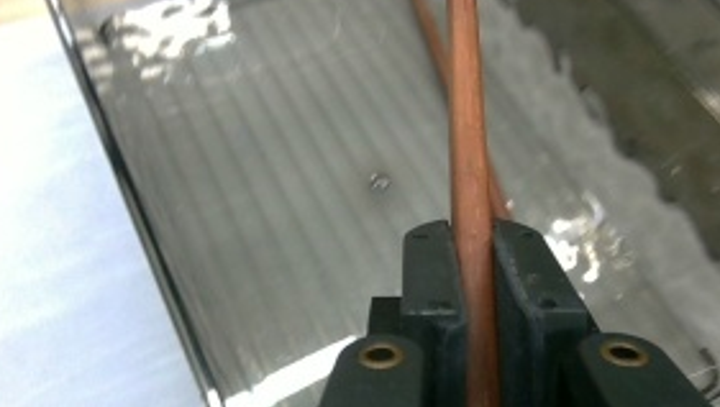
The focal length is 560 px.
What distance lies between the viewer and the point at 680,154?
0.555 feet

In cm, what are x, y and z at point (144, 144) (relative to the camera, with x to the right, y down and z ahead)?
(-8.3, -2.3, 23.0)

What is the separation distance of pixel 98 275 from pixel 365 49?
0.474 feet

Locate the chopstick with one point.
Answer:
[470, 113]

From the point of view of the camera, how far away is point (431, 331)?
76mm

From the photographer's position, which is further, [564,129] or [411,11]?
[411,11]

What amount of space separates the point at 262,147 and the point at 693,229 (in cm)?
16.6

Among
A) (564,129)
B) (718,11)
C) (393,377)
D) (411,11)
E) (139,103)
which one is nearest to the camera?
(393,377)

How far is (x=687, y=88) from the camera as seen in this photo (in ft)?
0.509

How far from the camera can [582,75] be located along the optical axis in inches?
7.70

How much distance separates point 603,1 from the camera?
17.5 cm

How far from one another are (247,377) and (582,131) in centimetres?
15.1

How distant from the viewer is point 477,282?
0.095m

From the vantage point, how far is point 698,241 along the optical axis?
18.8 cm

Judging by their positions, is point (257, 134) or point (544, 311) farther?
point (257, 134)

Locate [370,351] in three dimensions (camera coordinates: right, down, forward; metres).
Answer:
(0.002, 0.019, 0.072)

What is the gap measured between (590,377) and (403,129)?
0.597 ft

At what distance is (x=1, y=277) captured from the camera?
202 mm
